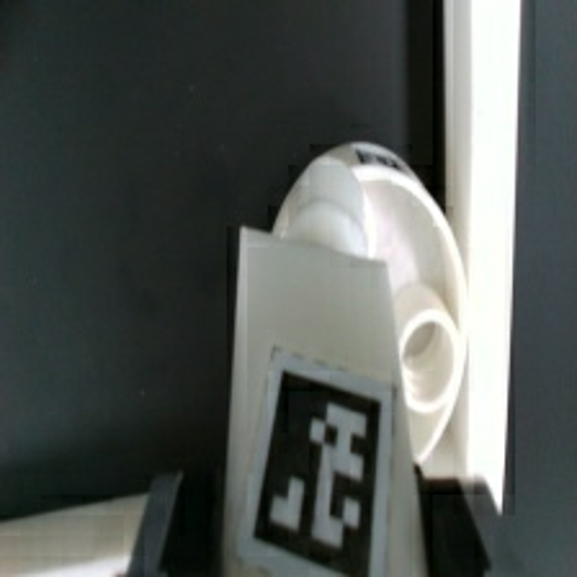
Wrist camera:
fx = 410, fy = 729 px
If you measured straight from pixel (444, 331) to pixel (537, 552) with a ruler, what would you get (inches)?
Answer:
Straight line: 5.3 in.
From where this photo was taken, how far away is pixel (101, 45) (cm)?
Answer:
About 19.4 cm.
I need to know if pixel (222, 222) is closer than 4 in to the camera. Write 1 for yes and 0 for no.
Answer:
0
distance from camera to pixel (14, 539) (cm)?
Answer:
Roughly 24.0 cm.
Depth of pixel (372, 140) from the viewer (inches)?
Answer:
Approximately 8.1 in.
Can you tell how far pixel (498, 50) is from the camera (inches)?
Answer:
I'd say 6.6 in.
